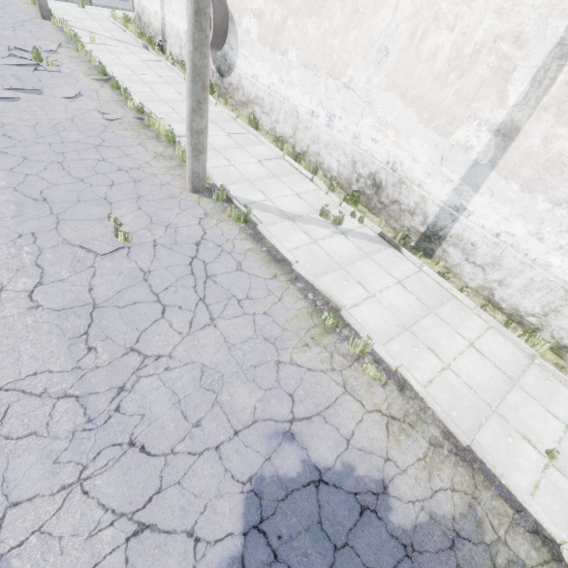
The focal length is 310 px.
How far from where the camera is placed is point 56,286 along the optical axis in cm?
528

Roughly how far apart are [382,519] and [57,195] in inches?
338

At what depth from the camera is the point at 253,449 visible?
417cm

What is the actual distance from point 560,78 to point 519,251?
3163 mm

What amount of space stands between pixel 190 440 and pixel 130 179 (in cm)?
668

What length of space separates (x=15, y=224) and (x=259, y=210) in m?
5.14

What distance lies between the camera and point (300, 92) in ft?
33.5

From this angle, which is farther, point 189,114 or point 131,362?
point 189,114

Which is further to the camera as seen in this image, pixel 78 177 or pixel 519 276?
pixel 78 177

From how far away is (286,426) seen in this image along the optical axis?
448 centimetres

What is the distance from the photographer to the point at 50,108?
9.69 metres

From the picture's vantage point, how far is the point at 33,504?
3.29 meters

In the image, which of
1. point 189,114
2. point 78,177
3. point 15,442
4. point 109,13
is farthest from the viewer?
point 109,13

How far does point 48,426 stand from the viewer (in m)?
3.83

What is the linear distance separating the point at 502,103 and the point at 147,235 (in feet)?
25.3

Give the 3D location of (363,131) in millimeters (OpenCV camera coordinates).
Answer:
(2243, -4278, 8860)

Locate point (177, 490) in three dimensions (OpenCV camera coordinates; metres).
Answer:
(-1.28, 2.50, 3.66)

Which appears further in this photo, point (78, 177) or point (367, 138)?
point (367, 138)

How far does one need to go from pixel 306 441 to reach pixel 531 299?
19.8 feet

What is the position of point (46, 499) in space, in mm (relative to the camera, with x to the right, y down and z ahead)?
(-2636, 2390, 3343)

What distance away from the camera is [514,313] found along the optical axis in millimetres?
7253

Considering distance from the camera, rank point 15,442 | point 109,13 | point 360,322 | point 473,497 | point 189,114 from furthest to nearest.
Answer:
1. point 109,13
2. point 189,114
3. point 360,322
4. point 473,497
5. point 15,442

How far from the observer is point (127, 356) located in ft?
15.4
